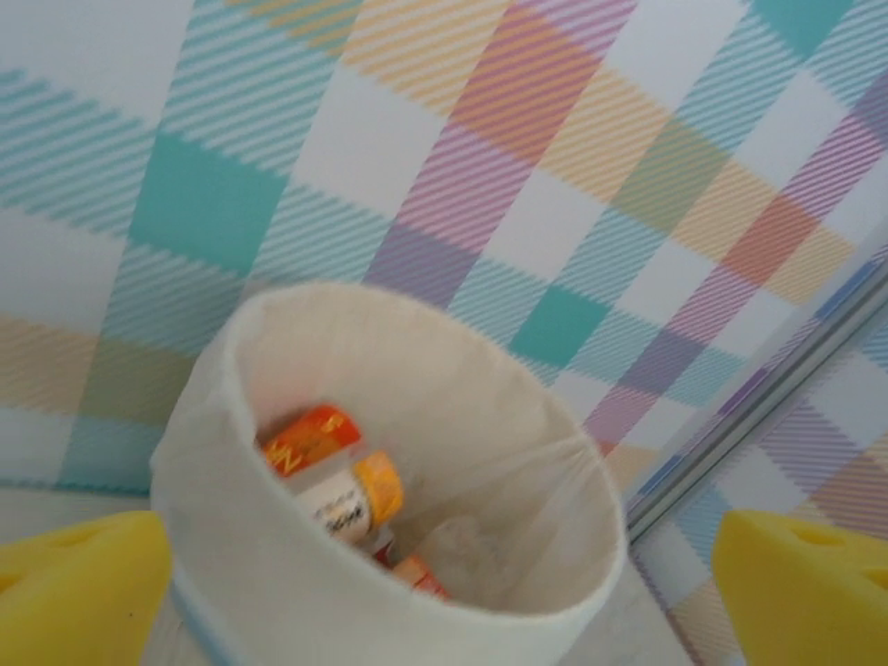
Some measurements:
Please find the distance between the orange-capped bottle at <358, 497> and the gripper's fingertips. I'd put it at 26.4 cm.
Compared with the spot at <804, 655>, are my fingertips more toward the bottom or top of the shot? The fingertips are closer to the top edge than the spot at <804, 655>.
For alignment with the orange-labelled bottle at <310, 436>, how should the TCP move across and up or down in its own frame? Move 9.4 cm left and 17.4 cm down.
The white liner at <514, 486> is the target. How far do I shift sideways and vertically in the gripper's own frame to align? Move the gripper 5.8 cm right and 20.7 cm down.
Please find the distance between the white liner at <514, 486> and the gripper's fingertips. I'd put it at 32.8 cm.
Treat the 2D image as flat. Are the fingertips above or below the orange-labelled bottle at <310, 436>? In the 2D image, the fingertips are below the orange-labelled bottle at <310, 436>.
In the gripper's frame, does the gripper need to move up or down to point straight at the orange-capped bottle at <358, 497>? The gripper should go down.
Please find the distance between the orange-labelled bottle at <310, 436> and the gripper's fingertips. I'd put it at 33.1 cm.
